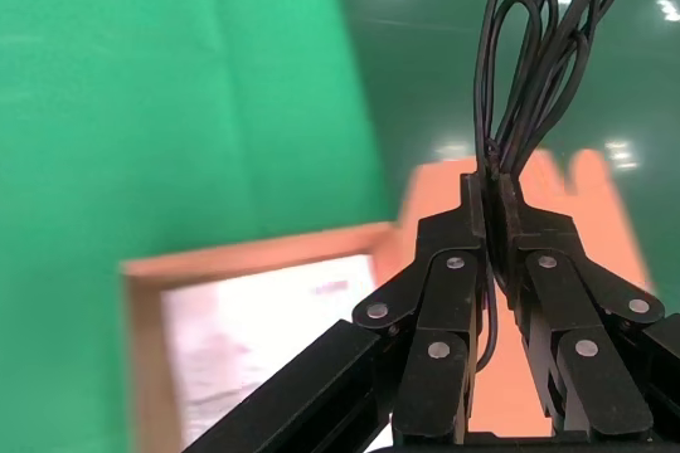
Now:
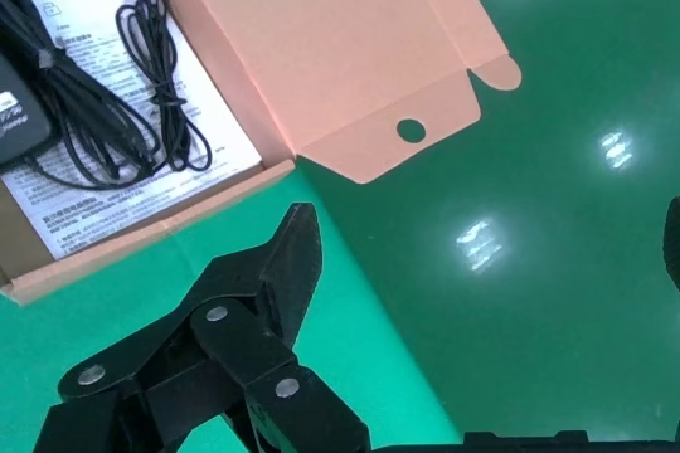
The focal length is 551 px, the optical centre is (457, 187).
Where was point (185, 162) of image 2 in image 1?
out of view
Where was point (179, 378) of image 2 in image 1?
on the gripper
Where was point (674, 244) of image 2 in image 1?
on the gripper
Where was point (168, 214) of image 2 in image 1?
out of view
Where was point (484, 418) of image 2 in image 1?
out of view
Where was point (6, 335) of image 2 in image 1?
out of view
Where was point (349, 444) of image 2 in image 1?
on the gripper
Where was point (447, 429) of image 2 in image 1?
out of view
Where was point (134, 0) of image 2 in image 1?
hidden
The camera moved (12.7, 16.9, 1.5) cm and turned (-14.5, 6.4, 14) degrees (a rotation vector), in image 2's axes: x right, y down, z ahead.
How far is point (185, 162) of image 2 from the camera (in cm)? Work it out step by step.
In image 1: out of view, so can't triangulate
Depth ≈ 39.4 cm
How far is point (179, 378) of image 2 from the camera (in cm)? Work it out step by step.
In image 1: it moves with the camera, so can't triangulate
Depth ≈ 9.3 cm
